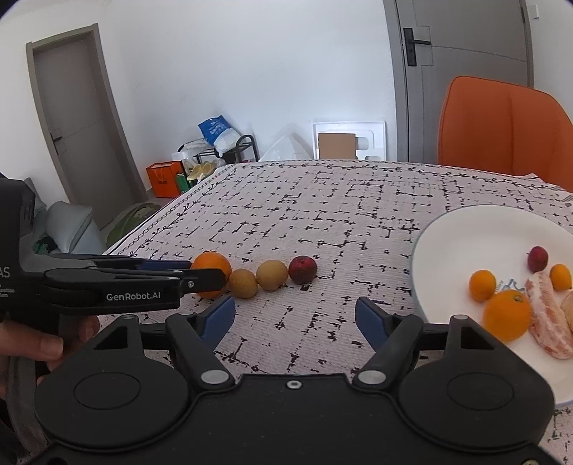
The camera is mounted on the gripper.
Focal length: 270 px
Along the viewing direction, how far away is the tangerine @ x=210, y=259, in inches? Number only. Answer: 9.0
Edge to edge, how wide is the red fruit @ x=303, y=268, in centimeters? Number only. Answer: 2.5
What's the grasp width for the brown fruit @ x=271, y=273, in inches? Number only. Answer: 1.1
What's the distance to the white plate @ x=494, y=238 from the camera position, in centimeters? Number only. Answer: 20.7
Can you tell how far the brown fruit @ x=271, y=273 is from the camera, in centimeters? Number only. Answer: 22.8
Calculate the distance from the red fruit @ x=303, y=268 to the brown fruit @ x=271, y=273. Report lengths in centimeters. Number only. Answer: 2.8
